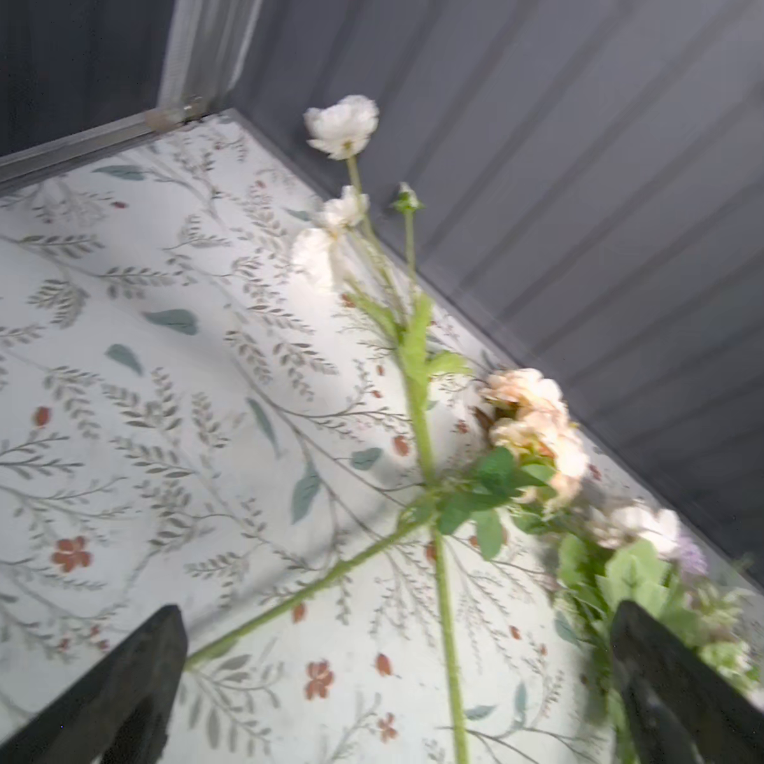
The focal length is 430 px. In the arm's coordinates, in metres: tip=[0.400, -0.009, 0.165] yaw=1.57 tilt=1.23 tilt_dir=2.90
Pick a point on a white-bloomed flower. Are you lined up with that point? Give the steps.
White-bloomed flower: at (342, 125)
Going straight down, the gripper lands at: (210, 691)
Error right in the image ≈ -0.014 m, ignoring height (the point only appears right of the landing spot because of the viewpoint)
Error up in the image ≈ 0.349 m
Image right, in the arm's axes = (cos(yaw), sin(yaw)) = (cos(1.57), sin(1.57)) = (0.001, 1.000)
Image up, in the arm's axes = (-sin(yaw), cos(yaw)) = (-1.000, 0.001)
Move = error right · image right + error up · image up = -0.014 · (0.001, 1.000) + 0.349 · (-1.000, 0.001) = (-0.349, -0.014) m
Goal = tip + move = (0.400, -0.009) + (-0.349, -0.014) = (0.051, -0.023) m
Distance to move = √((-0.349)² + (-0.014)²) = 0.349 m
Lined up (within 0.02 m)? 0.349 ≥ 0.02, so no
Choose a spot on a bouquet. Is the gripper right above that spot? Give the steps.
Bouquet: at (626, 555)
Going straight down, the gripper lands at: (210, 691)
Error right in the image ≈ 0.233 m
Error up in the image ≈ 0.077 m
Image right, in the arm's axes = (cos(yaw), sin(yaw)) = (cos(1.57), sin(1.57)) = (0.001, 1.000)
Image up, in the arm's axes = (-sin(yaw), cos(yaw)) = (-1.000, 0.001)
Move = error right · image right + error up · image up = 0.233 · (0.001, 1.000) + 0.077 · (-1.000, 0.001) = (-0.077, 0.233) m
Goal = tip + move = (0.400, -0.009) + (-0.077, 0.233) = (0.323, 0.224) m
Distance to move = √((-0.077)² + 0.233²) = 0.245 m
Lined up (within 0.02 m)? 0.245 ≥ 0.02, so no
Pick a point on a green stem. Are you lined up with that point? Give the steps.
Green stem: at (342, 568)
Going straight down, the gripper lands at: (210, 691)
Error right in the image ≈ 0.058 m
Error up in the image ≈ 0.059 m
Image right, in the arm's axes = (cos(yaw), sin(yaw)) = (cos(1.57), sin(1.57)) = (0.001, 1.000)
Image up, in the arm's axes = (-sin(yaw), cos(yaw)) = (-1.000, 0.001)
Move = error right · image right + error up · image up = 0.058 · (0.001, 1.000) + 0.059 · (-1.000, 0.001) = (-0.059, 0.058) m
Goal = tip + move = (0.400, -0.009) + (-0.059, 0.058) = (0.341, 0.049) m
Distance to move = √((-0.059)² + 0.058²) = 0.083 m
Lined up (within 0.02 m)? 0.083 ≥ 0.02, so no
